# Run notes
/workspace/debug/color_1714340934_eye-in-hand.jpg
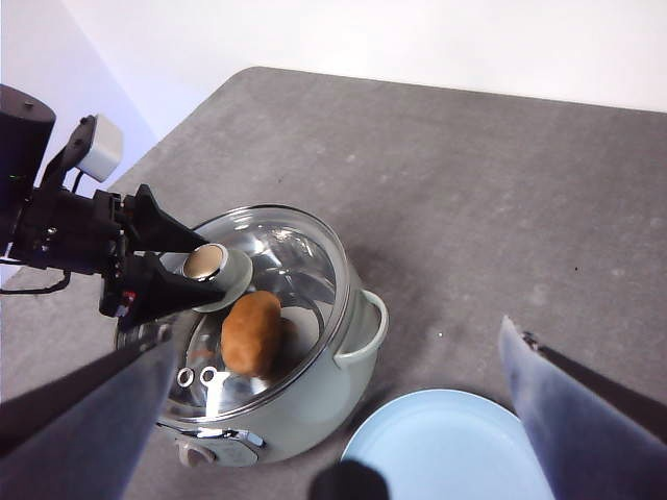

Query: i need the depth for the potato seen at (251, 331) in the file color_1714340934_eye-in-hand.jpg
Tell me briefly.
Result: 0.465 meters or so.
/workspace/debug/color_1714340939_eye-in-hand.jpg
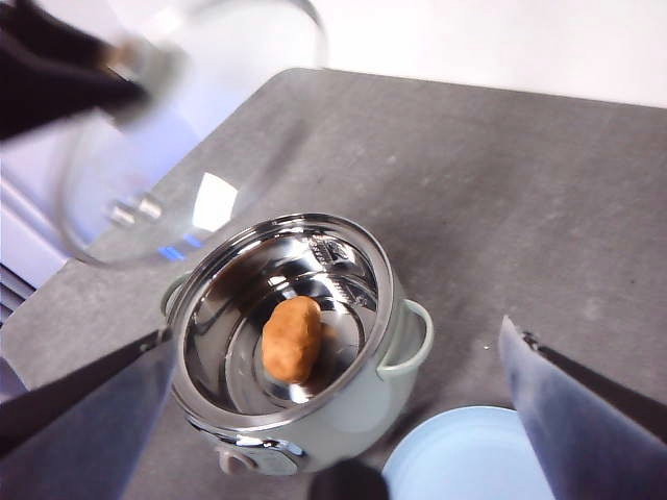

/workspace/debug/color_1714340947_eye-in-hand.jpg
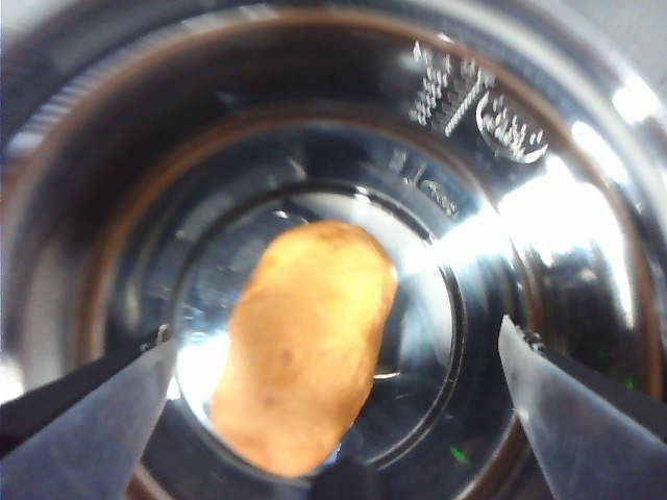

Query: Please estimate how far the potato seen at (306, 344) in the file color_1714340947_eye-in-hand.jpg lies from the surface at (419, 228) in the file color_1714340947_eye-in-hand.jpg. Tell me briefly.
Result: The distance is about 0.105 meters.
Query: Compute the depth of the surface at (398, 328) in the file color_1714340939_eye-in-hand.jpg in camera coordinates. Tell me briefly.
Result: 0.416 meters.
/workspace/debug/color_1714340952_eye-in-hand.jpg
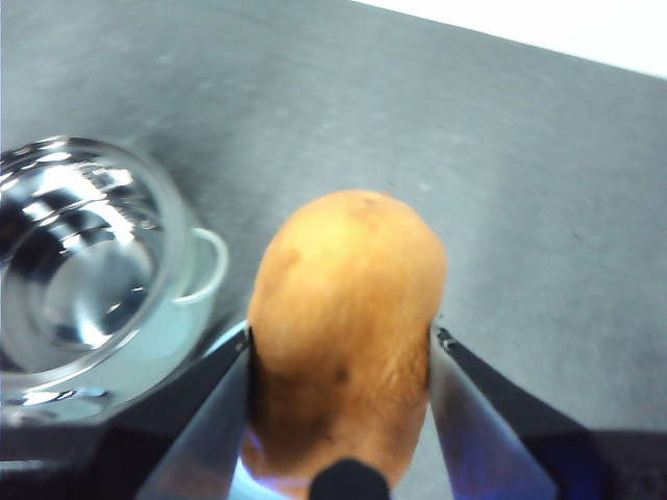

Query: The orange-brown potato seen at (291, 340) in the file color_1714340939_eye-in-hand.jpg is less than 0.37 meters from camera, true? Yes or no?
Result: no
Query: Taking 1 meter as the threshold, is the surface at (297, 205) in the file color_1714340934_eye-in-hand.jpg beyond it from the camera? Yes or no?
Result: no
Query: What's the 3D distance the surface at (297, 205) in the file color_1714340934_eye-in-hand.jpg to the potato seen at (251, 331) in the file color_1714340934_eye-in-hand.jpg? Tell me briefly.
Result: About 0.299 meters.
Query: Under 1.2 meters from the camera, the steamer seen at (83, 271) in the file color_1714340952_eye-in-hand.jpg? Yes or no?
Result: yes
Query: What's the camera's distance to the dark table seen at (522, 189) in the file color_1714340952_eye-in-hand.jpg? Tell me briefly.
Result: Approximately 0.579 meters.
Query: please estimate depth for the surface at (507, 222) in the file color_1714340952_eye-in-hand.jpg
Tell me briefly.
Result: The surface at (507, 222) in the file color_1714340952_eye-in-hand.jpg sits about 0.562 meters away.
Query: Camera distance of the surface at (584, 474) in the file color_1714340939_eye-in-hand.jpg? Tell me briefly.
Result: Roughly 0.095 meters.
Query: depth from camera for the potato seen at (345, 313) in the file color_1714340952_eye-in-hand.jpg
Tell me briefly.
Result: Close to 0.110 meters.
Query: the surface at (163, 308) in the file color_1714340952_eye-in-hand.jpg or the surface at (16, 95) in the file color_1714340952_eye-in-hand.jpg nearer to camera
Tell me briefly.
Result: The surface at (163, 308) in the file color_1714340952_eye-in-hand.jpg, it seems.
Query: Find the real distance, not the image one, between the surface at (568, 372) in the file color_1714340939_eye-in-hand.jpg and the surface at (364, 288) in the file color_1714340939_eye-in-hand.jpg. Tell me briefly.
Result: That's roughly 0.420 meters.
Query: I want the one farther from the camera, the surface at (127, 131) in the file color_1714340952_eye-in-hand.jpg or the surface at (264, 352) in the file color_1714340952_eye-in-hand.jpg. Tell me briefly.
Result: I'd go with the surface at (127, 131) in the file color_1714340952_eye-in-hand.jpg.
